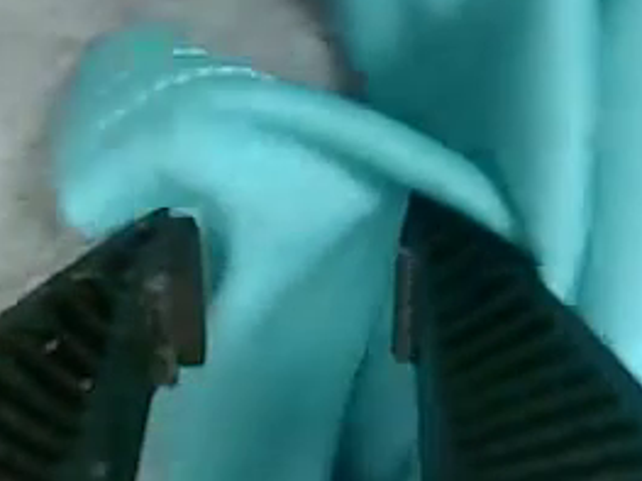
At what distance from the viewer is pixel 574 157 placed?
0.126 metres

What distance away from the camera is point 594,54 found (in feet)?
0.415

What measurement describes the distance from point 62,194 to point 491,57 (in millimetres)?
54

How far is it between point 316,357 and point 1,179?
1.75 inches

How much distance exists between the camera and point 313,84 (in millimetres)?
129

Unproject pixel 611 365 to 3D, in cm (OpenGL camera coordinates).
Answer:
(2.7, -1.1, -10.5)

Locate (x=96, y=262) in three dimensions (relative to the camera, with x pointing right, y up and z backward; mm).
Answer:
(-24, -2, -119)

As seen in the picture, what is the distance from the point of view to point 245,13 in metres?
0.125

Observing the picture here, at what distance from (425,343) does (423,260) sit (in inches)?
0.51

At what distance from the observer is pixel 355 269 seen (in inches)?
5.35

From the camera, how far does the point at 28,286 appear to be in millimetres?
143

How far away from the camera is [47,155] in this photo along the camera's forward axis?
0.133 meters

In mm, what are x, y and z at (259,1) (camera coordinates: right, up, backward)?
(-7, 27, -125)

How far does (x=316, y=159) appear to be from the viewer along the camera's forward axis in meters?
0.128

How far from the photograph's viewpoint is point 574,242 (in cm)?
13.0

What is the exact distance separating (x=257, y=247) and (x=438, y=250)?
0.075 ft

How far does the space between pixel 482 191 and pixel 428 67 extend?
0.052 ft
